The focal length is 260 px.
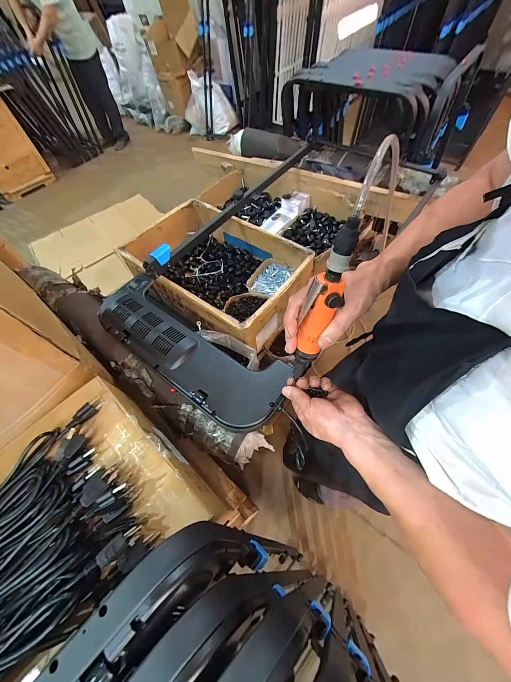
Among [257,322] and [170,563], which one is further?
[257,322]

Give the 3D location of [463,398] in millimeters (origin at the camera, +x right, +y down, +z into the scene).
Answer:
(183, 50, 231)

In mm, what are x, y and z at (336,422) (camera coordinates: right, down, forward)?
(119, 120, 386)

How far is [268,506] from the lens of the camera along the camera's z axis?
3.676 ft

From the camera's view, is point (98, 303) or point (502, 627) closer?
point (502, 627)

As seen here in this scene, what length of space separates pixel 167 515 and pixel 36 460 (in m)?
0.239

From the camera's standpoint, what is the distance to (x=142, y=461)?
427 mm

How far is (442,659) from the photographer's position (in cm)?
95.1

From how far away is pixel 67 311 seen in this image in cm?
69.4

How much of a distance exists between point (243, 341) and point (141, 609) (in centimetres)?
50.2

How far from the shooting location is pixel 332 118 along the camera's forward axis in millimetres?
1269

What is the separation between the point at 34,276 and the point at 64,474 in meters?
0.629

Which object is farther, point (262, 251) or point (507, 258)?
point (262, 251)

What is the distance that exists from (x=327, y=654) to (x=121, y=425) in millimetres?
424

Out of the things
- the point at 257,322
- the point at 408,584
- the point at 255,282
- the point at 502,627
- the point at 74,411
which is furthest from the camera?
the point at 408,584

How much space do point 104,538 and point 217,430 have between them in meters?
0.223

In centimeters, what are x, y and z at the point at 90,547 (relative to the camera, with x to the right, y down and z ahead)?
(-22.4, 28.0, 35.5)

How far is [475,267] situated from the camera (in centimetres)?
28.5

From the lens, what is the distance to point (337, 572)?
1.046 metres

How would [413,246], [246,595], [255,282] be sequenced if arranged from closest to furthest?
[246,595]
[413,246]
[255,282]

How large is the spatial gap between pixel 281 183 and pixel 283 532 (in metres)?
1.435

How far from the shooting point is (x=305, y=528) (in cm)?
112.7

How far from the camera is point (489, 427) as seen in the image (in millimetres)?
204
